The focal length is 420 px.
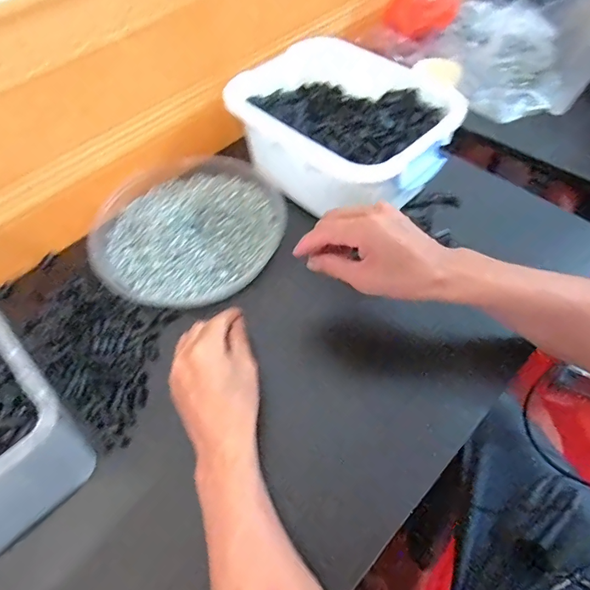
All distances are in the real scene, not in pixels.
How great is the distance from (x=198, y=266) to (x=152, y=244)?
0.226 feet

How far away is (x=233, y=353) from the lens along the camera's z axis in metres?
0.386

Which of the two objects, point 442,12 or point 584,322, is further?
point 442,12

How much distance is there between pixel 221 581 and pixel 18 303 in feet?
1.252

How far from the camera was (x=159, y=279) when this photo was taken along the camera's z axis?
0.476 metres

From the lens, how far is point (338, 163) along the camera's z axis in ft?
1.433

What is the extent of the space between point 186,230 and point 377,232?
0.856ft

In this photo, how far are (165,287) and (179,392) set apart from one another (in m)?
0.146

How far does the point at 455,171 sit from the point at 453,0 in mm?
377

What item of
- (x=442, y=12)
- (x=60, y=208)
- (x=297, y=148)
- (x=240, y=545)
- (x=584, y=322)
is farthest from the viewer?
(x=442, y=12)

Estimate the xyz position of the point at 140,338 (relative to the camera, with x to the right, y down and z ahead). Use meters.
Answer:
(-0.169, 0.048, 0.453)

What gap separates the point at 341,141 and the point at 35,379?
40.9 centimetres

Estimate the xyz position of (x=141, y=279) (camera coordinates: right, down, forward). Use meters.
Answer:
(-0.175, -0.018, 0.476)

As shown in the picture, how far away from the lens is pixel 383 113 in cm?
50.8

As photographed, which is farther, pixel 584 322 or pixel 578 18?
pixel 578 18

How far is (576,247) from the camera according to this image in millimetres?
544

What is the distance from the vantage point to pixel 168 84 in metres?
0.618

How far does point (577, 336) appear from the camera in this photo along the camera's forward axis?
1.223ft

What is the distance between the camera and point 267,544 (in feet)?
1.014

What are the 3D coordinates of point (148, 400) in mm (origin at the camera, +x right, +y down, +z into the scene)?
(-150, 107, 425)

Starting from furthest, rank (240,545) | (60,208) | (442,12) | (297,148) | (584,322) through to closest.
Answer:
(442,12) → (60,208) → (297,148) → (584,322) → (240,545)

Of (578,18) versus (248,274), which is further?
(578,18)

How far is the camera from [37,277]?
0.512 metres
